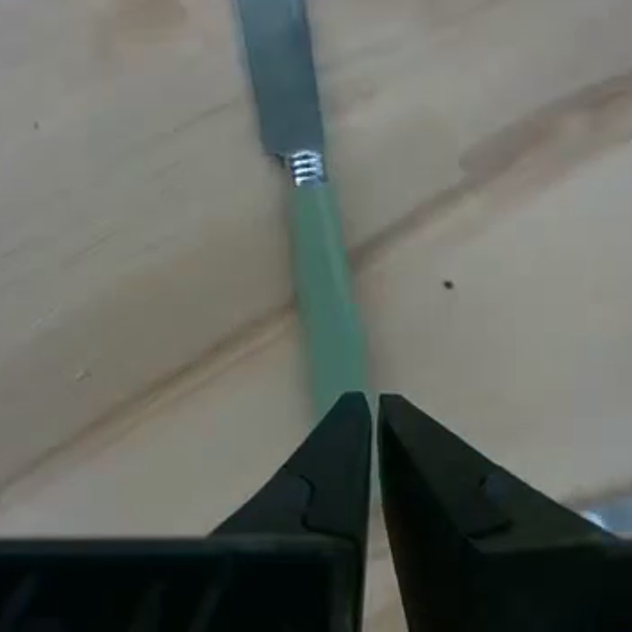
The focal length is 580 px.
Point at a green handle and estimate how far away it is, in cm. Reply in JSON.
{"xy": [329, 316], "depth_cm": 17.2}
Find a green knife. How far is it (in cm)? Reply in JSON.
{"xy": [286, 54], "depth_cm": 16.6}
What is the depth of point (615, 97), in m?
0.177
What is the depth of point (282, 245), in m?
0.172
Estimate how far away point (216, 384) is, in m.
0.175
